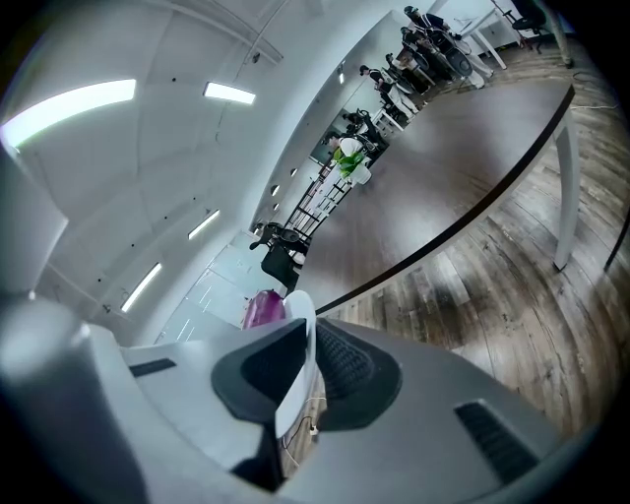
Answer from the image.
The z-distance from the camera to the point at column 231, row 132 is 2.84m.
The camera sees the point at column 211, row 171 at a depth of 3.38m.
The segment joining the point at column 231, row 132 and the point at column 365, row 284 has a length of 4.40m.
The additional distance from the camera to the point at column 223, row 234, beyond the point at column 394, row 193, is 4.52m.
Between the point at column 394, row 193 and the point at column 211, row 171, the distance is 4.69m.
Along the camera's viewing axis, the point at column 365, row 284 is 0.34m out.
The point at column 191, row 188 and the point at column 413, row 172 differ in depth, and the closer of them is the point at column 413, row 172.
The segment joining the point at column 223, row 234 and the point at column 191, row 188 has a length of 2.13m.
